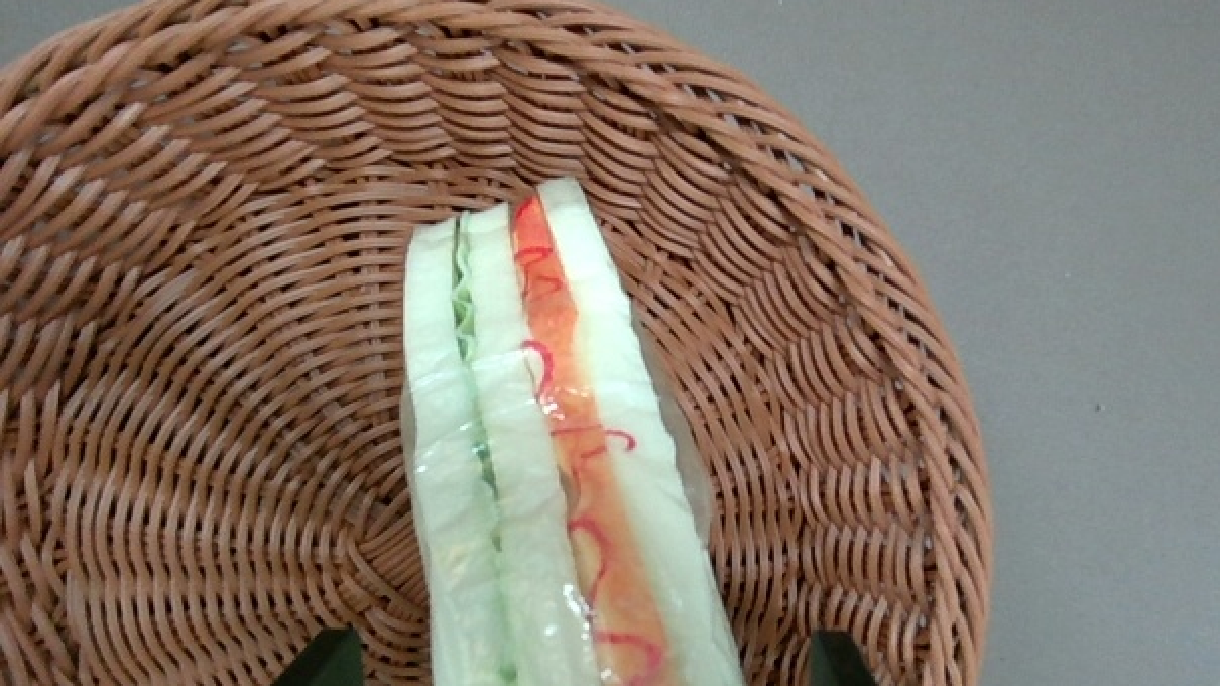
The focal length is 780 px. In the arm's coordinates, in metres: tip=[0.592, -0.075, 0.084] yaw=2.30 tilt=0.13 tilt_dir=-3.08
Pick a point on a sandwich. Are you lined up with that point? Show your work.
Sandwich: at (555, 507)
Going straight down, the gripper lands at: (592, 646)
Gap right in the picture ≈ -0.005 m
Gap up in the picture ≈ 0.034 m
Picture right, in the arm's axes = (cos(yaw), sin(yaw)) = (cos(2.30), sin(2.30)) = (-0.666, 0.746)
Picture up, in the arm's axes = (-sin(yaw), cos(yaw)) = (-0.746, -0.666)
Move = gap right × picture right + gap up × picture up = -0.005 × (-0.666, 0.746) + 0.034 × (-0.746, -0.666) = (-0.022, -0.026) m
Goal = tip + move = (0.592, -0.075) + (-0.022, -0.026) = (0.570, -0.101) m
Length of the move = √((-0.022)² + (-0.026)²) = 0.034 m
Lined up (within 0.02 m)? 0.034 ≥ 0.02, so no
